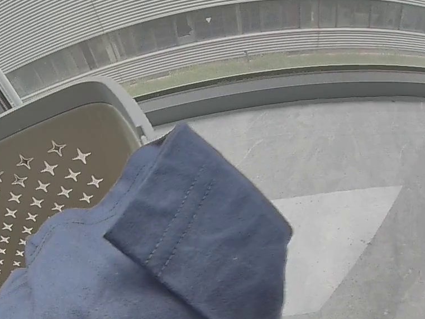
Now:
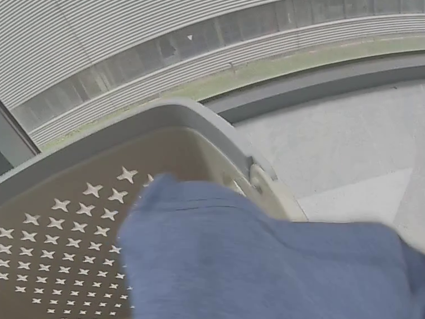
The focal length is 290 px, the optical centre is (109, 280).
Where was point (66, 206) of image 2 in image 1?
[0, 176]
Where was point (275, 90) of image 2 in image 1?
[265, 84]
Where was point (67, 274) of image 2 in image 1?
[7, 244]
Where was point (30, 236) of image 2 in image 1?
out of view
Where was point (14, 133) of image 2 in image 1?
out of view
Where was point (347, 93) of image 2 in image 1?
[341, 98]
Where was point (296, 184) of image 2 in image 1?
[265, 183]
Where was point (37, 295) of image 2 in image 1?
out of view
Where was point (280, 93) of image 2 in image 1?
[268, 88]
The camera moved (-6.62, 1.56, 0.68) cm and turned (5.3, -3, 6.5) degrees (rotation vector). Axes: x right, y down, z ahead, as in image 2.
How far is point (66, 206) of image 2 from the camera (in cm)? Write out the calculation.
Match in image 1: (0, 176)
Lens distortion: too large to triangulate
Depth by eye ~ 32.5 cm
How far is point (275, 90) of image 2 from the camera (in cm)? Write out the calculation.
Match in image 1: (265, 84)
Lens distortion: too large to triangulate
Depth by eye ~ 61.8 cm
